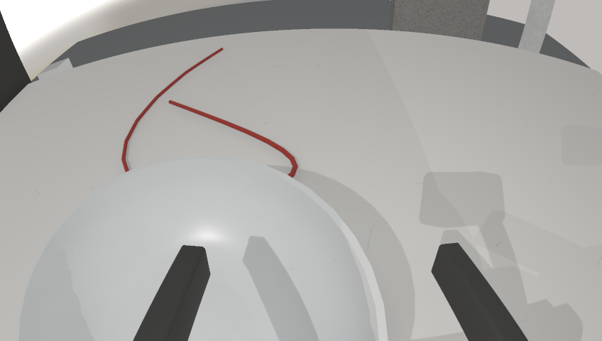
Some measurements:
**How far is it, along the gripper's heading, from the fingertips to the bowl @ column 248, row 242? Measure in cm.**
3.4

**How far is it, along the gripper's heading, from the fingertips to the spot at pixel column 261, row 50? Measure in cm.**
27.7

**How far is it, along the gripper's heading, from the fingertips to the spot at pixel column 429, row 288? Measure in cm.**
1.2

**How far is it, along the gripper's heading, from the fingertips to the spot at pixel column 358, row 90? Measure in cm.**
18.0

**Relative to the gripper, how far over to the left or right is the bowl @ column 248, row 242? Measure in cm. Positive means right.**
-3.7

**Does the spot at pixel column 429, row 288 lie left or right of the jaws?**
right

